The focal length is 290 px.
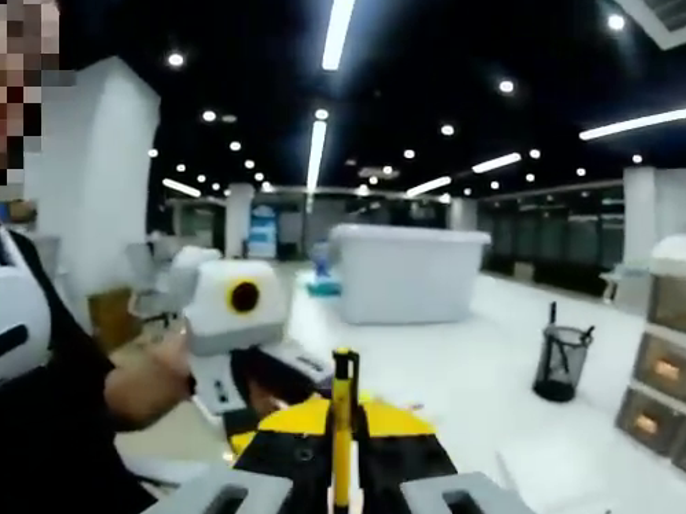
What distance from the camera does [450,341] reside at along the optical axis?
58.8 cm

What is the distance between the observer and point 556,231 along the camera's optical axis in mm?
4224

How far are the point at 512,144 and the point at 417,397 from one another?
505.7 cm

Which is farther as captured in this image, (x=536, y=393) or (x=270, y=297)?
(x=536, y=393)

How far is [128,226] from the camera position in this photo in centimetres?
214.4

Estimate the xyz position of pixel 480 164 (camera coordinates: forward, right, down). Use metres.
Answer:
(4.694, 2.479, -1.707)

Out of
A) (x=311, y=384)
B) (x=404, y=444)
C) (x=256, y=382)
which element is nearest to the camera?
(x=404, y=444)

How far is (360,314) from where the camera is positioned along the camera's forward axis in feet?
2.30

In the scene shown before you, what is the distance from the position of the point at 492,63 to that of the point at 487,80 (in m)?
0.34

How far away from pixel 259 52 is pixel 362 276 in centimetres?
281.4

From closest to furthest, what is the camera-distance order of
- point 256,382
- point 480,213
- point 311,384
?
point 311,384, point 256,382, point 480,213

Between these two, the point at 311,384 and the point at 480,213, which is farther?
the point at 480,213

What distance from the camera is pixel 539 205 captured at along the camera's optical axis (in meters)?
4.55

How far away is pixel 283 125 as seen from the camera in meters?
4.14

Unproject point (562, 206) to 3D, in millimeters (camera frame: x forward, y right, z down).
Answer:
(4097, 3936, -944)

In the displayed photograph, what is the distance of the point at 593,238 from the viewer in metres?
3.58

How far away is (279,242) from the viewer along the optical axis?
6.88 metres

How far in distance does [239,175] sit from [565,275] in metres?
6.78

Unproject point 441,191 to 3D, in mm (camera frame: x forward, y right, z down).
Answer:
(5879, 2103, -1408)

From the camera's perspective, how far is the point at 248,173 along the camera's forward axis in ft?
19.86

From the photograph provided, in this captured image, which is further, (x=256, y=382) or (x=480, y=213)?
(x=480, y=213)

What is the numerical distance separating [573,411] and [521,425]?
0.10m

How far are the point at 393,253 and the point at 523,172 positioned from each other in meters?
5.62
